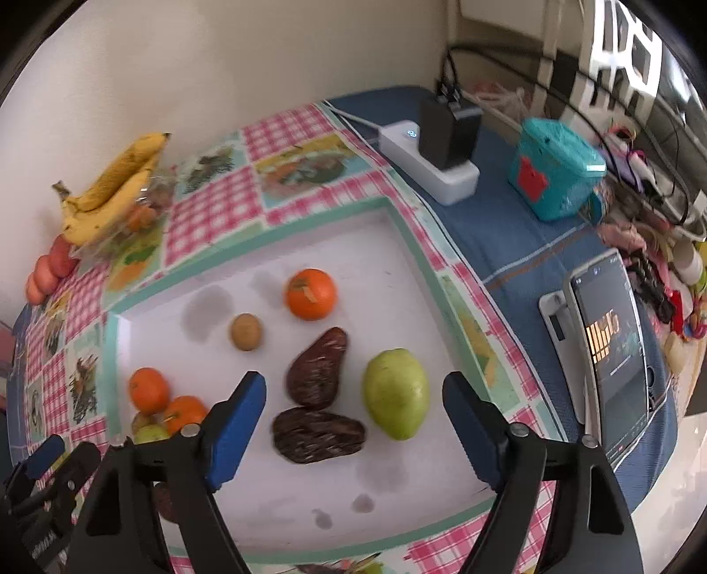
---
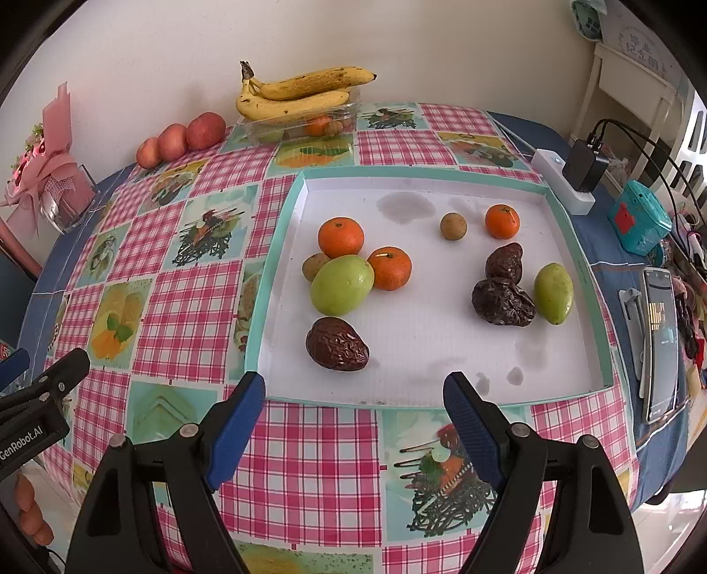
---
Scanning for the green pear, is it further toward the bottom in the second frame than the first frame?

no

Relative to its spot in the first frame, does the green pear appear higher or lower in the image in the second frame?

higher

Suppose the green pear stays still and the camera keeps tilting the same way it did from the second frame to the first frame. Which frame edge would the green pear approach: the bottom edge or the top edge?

the bottom edge

